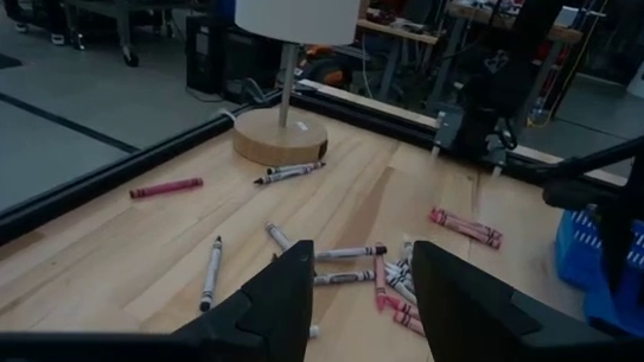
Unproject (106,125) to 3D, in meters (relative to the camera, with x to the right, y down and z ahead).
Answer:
(-1.276, -0.329, 2.299)

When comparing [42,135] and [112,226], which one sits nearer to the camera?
[112,226]

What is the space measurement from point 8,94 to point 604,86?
6399mm

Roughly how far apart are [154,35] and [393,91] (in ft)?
8.833

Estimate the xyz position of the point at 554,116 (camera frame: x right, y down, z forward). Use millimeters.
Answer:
(2256, -621, 3671)

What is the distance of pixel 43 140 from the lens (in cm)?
203.7

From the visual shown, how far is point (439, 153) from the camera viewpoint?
2.229 ft

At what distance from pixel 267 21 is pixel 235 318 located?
44.3cm

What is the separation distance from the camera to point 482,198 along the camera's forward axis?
0.565m

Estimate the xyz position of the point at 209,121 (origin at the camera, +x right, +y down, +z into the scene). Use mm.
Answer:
(-169, -89, 583)

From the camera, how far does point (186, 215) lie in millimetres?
412

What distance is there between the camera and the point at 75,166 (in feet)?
6.163

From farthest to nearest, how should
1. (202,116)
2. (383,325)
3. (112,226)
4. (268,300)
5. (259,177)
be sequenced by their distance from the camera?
(202,116) > (259,177) > (112,226) > (383,325) > (268,300)

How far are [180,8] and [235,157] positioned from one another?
3.669 m

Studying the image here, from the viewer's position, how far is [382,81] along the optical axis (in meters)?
3.149

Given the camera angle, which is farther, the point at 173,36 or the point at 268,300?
the point at 173,36

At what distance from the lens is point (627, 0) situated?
4.452 metres

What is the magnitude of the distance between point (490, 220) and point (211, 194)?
366 mm

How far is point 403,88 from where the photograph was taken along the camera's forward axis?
337.0 centimetres

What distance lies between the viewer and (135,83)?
116.86 inches

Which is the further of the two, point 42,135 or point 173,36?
point 173,36

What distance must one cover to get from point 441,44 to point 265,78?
134.1cm

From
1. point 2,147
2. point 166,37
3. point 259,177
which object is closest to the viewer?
point 259,177
